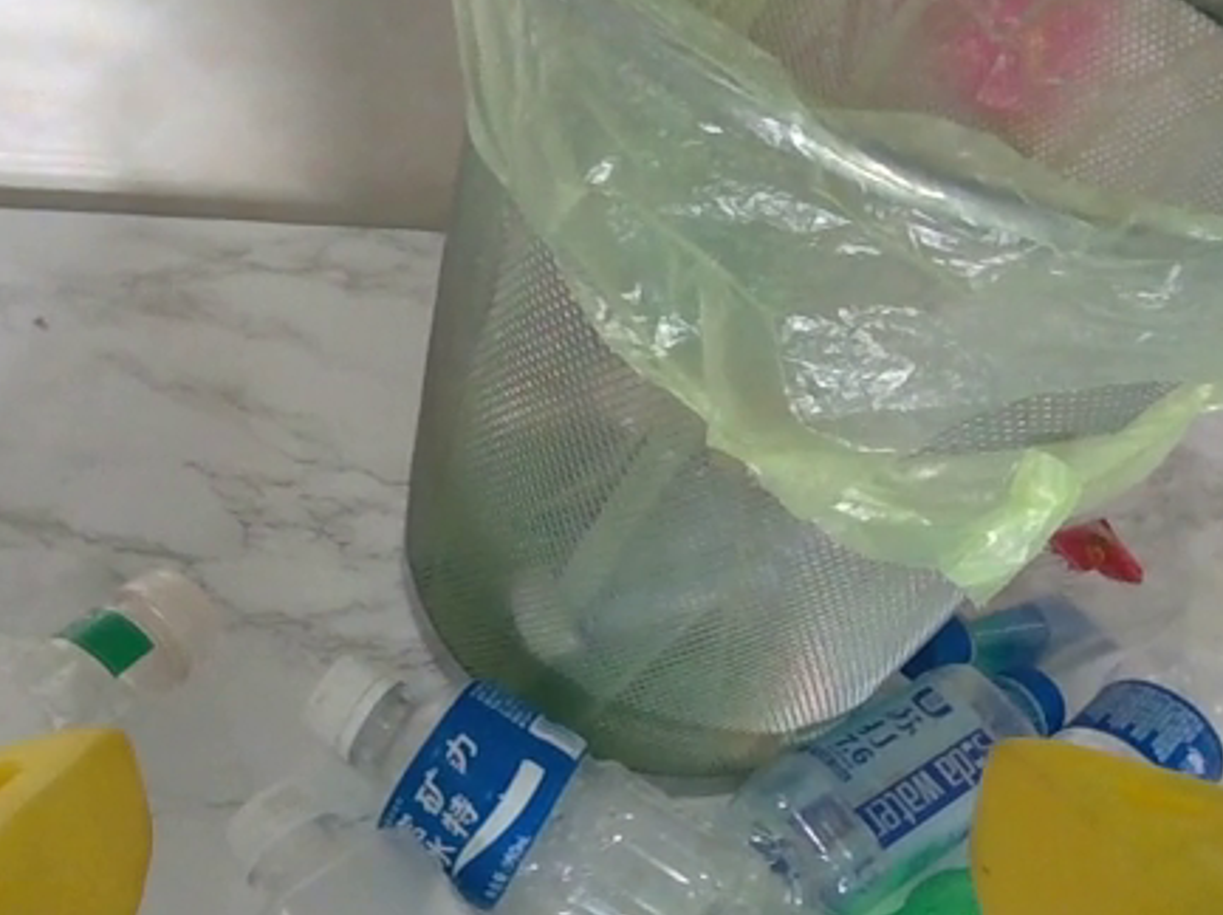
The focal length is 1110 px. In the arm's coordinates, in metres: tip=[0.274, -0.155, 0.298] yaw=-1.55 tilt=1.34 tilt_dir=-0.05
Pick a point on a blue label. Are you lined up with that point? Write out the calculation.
Blue label: pixel (475, 797)
Going straight down, the gripper lands: below the image
Gap right in the image ~ 0.034 m
Gap up in the image ~ 0.126 m
Image right, in the arm's axes = (cos(yaw), sin(yaw)) = (cos(-1.55), sin(-1.55)) = (0.021, -1.000)
Image up, in the arm's axes = (-sin(yaw), cos(yaw)) = (1.000, 0.021)
Move = gap right * image right + gap up * image up = 0.034 * (0.021, -1.000) + 0.126 * (1.000, 0.021) = (0.127, -0.031) m
Goal = tip + move = (0.274, -0.155) + (0.127, -0.031) = (0.401, -0.186) m
Distance to move = sqrt(0.127**2 + (-0.031)**2) = 0.131 m
Lined up (within 0.02 m)? 0.131 >= 0.02, so no
